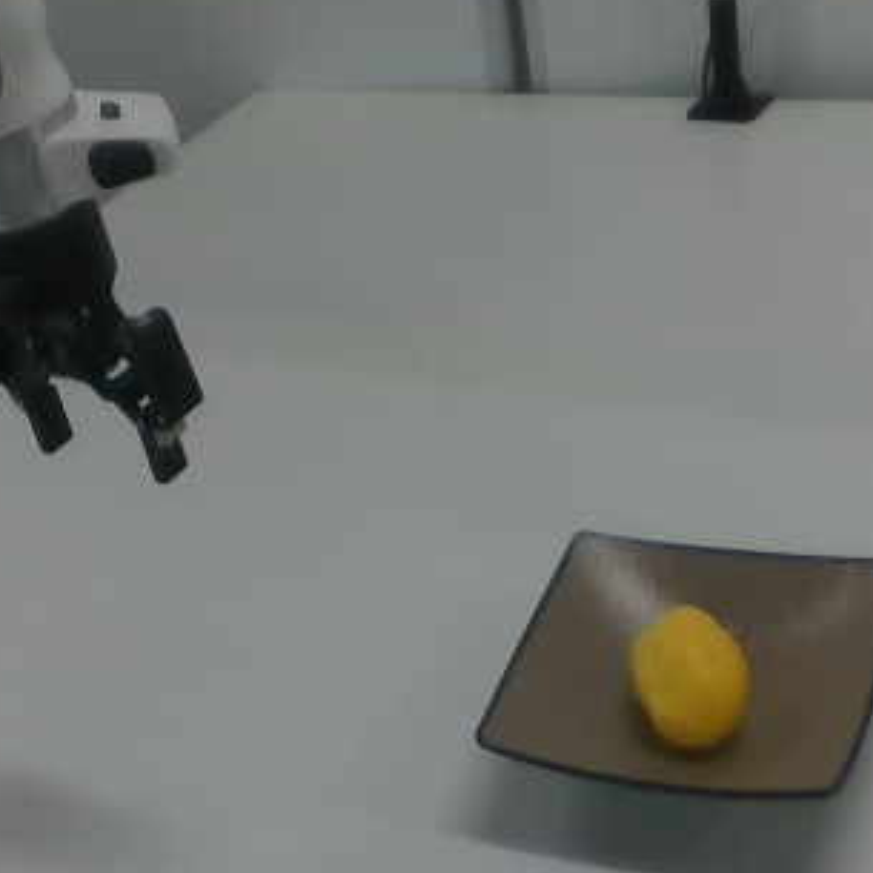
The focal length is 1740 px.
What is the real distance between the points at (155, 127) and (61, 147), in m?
0.049
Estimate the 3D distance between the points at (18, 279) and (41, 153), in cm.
7.1
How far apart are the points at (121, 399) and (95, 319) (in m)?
0.047
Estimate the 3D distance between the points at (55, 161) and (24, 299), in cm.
7.8
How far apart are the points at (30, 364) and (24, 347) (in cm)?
1.4
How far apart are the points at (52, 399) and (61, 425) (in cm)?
1.8
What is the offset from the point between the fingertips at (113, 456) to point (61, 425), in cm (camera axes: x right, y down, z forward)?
-3.3, -1.9, 2.2
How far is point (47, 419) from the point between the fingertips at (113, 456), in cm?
4.7
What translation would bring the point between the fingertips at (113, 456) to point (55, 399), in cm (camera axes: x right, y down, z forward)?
-3.5, -3.3, 1.5
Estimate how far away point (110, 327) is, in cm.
91.3
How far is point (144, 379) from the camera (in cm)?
90.9
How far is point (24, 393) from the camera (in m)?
0.987
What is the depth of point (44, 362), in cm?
95.7
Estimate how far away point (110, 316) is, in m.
0.921
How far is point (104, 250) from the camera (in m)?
0.912
